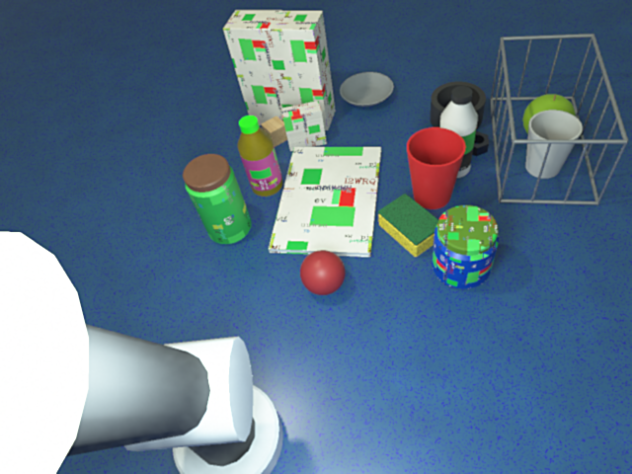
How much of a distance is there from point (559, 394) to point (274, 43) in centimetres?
68.6

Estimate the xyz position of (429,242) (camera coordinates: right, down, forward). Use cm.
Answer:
(17.3, 0.8, 76.2)

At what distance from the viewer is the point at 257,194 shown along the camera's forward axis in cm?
89.4

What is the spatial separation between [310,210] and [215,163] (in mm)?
181

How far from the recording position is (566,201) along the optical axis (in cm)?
78.8

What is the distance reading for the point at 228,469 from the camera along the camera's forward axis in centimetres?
58.1

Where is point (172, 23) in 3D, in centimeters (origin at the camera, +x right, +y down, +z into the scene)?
(-38.3, -57.0, 133.1)

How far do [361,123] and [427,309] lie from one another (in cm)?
42.5

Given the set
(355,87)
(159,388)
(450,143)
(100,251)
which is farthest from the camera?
(355,87)

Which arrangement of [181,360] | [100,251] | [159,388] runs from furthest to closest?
1. [100,251]
2. [181,360]
3. [159,388]

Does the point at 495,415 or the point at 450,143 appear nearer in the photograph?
the point at 495,415

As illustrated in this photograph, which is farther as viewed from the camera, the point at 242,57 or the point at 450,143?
the point at 242,57

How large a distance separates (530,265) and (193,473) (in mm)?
538

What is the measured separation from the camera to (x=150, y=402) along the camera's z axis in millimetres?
335

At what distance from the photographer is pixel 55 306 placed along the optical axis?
21.3 cm

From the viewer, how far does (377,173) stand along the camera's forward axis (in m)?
0.876

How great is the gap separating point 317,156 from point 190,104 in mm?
358

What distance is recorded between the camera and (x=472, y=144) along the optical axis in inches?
32.02

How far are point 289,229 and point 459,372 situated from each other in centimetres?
34.5

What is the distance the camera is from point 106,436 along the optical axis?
0.297 meters

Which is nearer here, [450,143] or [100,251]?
[450,143]

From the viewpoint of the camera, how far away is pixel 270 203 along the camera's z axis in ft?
2.886

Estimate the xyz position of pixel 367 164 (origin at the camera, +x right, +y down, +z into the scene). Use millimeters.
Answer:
(93, -130, 892)
